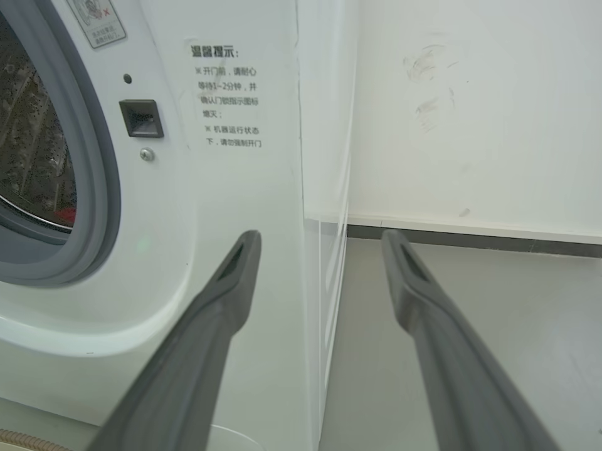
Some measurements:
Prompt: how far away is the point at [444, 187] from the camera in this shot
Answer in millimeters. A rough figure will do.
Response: Roughly 762 mm.

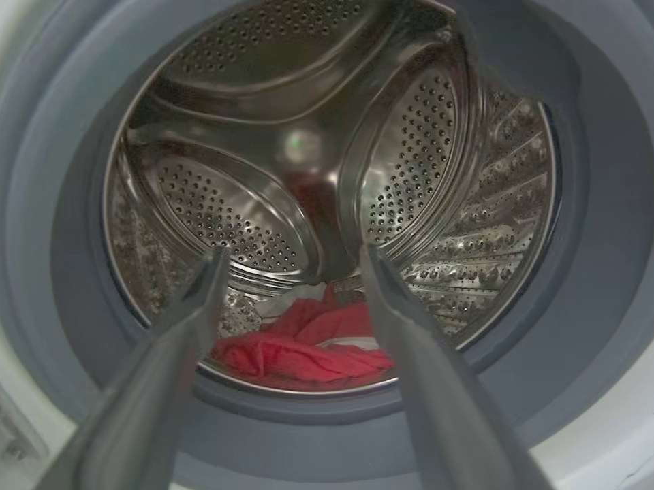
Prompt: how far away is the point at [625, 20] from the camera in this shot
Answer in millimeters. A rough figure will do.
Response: Roughly 108 mm.

